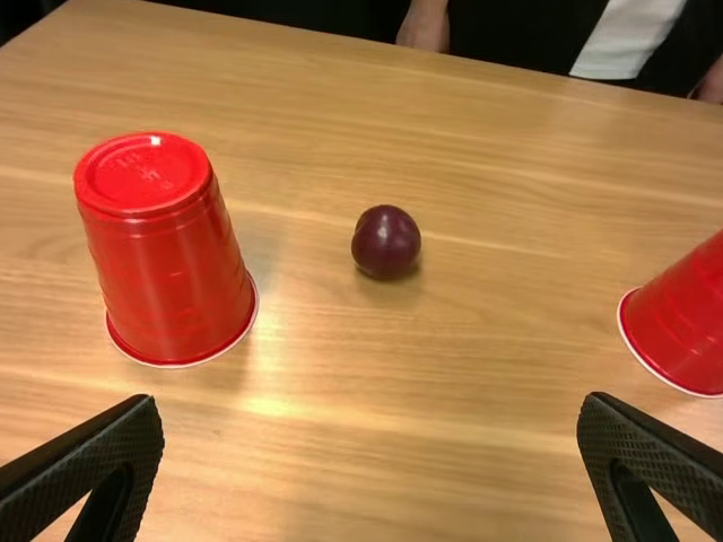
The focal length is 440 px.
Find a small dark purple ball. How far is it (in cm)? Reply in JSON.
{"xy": [388, 237], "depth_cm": 30.5}
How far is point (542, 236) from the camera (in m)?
0.388
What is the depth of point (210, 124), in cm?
42.5
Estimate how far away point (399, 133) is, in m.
0.458
